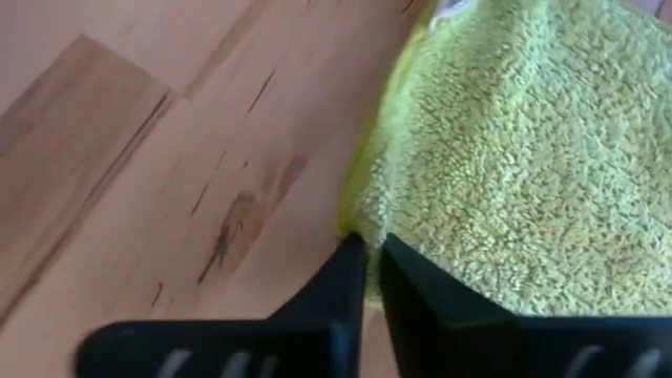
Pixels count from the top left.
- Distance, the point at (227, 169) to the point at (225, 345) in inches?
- approximately 3 in
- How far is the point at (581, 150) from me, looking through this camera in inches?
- approximately 5 in
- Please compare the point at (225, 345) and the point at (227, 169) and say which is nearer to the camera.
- the point at (225, 345)
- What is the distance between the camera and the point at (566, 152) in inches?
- approximately 5 in
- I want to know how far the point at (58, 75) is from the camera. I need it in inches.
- approximately 4 in
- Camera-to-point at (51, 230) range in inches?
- approximately 4 in
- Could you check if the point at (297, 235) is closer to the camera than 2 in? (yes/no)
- no
